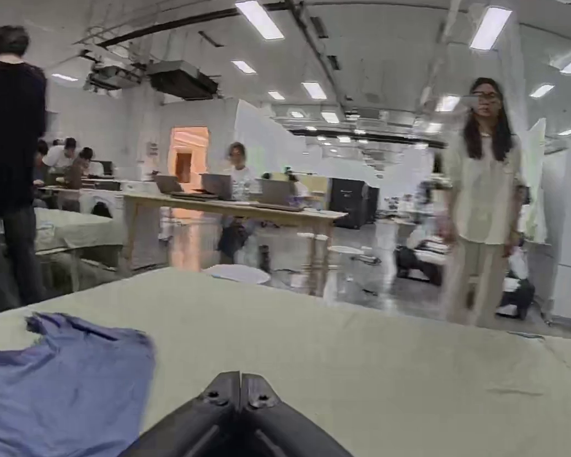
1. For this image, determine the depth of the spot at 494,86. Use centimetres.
131 centimetres.
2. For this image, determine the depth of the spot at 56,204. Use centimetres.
295 centimetres.
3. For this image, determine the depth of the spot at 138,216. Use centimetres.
252 centimetres.
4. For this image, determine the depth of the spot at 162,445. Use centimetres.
6 centimetres.
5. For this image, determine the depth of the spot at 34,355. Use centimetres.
47 centimetres.
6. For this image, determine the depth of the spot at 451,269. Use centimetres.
152 centimetres.
